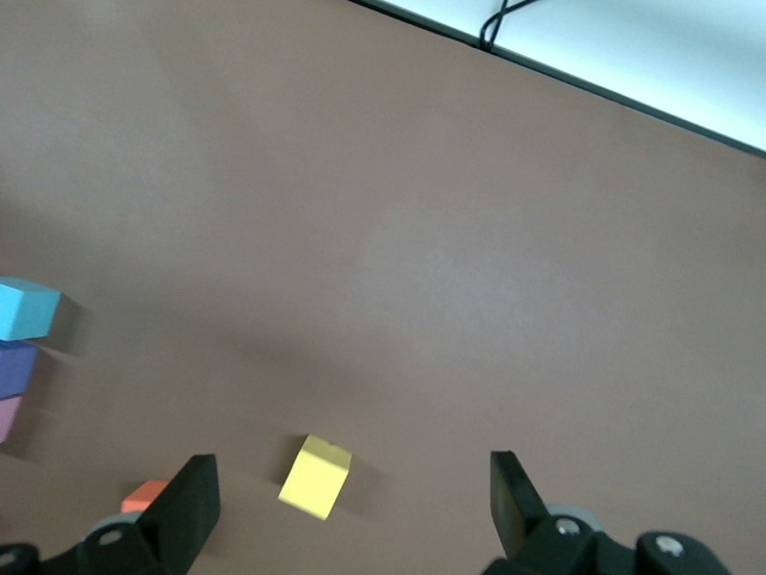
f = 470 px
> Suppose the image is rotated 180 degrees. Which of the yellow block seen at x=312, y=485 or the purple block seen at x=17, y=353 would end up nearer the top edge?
the yellow block
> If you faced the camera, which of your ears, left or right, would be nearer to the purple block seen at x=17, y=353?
right
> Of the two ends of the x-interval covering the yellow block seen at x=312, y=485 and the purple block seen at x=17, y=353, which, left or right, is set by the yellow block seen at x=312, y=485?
right
